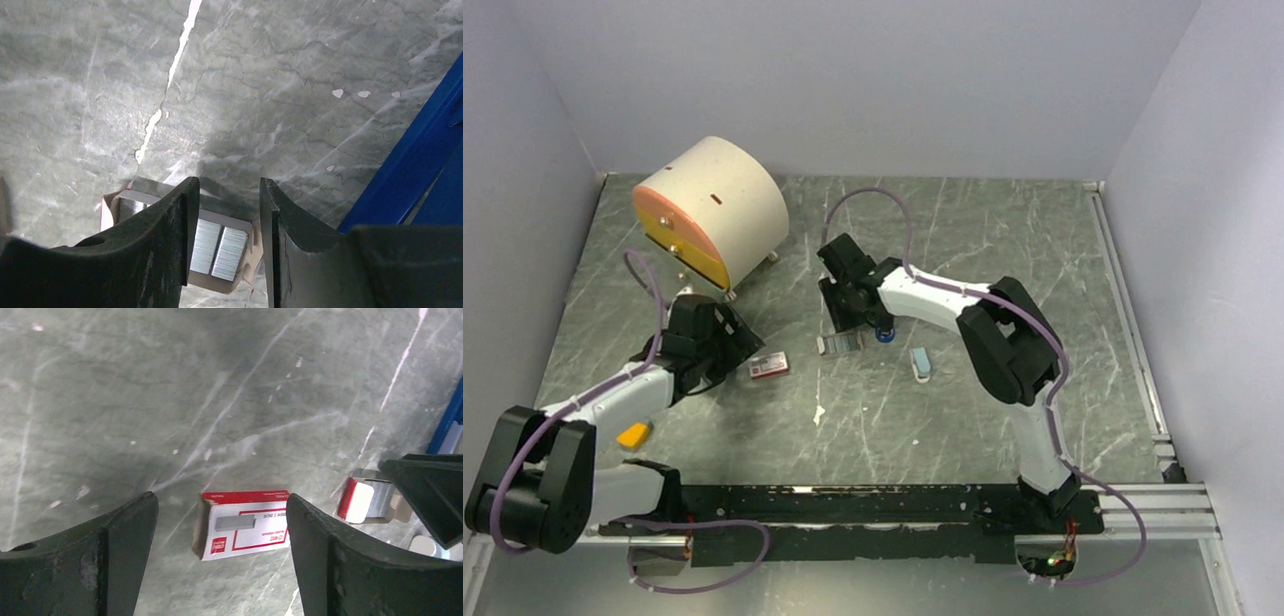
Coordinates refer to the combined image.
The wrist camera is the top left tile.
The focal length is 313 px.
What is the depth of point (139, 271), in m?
0.06
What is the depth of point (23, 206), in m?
0.17
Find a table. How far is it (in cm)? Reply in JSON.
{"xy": [74, 82], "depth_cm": 14.4}
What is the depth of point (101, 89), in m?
0.14
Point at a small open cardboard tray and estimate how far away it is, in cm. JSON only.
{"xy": [109, 208], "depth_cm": 15.4}
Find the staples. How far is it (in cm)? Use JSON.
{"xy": [220, 250], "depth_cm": 16.3}
